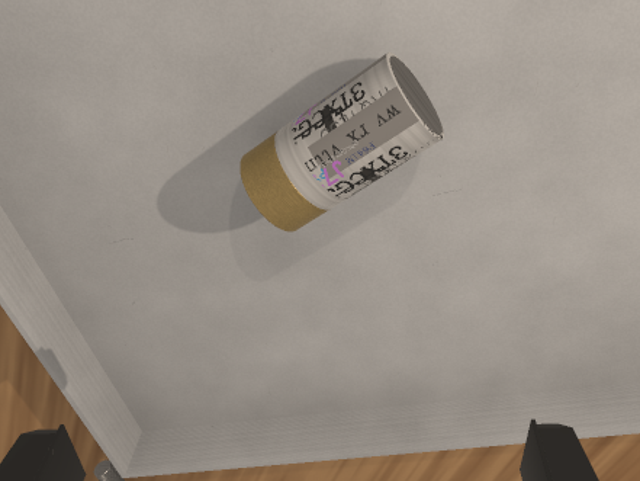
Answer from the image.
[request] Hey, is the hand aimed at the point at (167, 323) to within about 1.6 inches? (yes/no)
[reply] no
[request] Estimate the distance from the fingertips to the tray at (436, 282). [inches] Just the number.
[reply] 4.7
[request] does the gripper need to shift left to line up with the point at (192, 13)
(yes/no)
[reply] yes
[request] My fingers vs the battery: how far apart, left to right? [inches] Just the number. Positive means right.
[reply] 0.2
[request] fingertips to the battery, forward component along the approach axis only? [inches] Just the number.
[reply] 3.0
